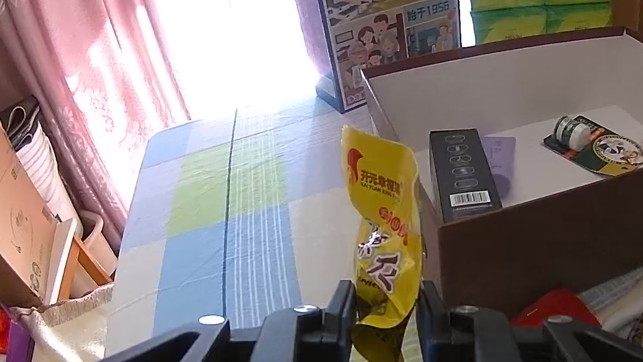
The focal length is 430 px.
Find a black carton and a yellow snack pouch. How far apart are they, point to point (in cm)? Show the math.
Black carton: pixel (461, 175), depth ≈ 32.9 cm
Yellow snack pouch: pixel (381, 221), depth ≈ 14.2 cm
Offset in the image plane ≈ 6.3 cm
Depth offset = 32.9 - 14.2 = 18.7 cm
Distance = sqrt(offset in the image plane^2 + depth offset^2) = sqrt(6.3^2 + 18.7^2) = 19.7 cm
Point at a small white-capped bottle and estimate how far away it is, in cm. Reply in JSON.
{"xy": [567, 130], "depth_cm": 44.9}
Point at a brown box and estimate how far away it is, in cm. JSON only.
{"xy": [596, 232], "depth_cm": 27.2}
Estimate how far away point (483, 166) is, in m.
0.335
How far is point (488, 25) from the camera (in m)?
0.645
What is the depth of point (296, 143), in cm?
55.4
